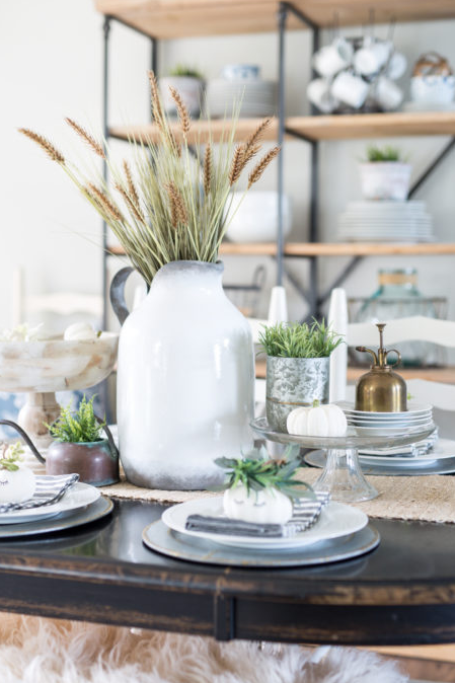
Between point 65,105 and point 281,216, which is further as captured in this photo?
point 65,105

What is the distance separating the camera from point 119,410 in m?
1.26

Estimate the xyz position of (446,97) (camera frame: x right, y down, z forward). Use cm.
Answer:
(66, -73, 281)

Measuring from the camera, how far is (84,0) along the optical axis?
11.1 feet

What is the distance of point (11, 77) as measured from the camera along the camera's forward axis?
3.50 m

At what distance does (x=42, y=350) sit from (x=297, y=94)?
6.89 ft

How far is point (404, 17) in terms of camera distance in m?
2.99

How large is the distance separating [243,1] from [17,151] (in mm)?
1132

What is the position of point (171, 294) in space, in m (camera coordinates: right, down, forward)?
(-0.07, -0.06, 1.25)

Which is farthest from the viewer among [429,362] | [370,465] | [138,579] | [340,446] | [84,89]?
[84,89]

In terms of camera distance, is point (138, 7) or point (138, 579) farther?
point (138, 7)

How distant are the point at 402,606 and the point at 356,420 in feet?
1.36

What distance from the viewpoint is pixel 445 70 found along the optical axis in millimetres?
2807

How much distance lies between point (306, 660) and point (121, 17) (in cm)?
246

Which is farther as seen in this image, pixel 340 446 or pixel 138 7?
pixel 138 7

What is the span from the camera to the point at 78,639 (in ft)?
3.74

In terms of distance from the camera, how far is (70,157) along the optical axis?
3.31 m

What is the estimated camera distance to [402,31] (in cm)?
306

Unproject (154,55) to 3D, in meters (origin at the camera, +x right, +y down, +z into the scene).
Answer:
(-0.26, -1.02, 3.31)

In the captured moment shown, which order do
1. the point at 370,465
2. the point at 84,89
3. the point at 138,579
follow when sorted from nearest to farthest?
the point at 138,579
the point at 370,465
the point at 84,89

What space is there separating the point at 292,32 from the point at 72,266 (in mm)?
1143

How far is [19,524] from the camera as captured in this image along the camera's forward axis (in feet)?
3.37

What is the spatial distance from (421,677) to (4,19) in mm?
2901
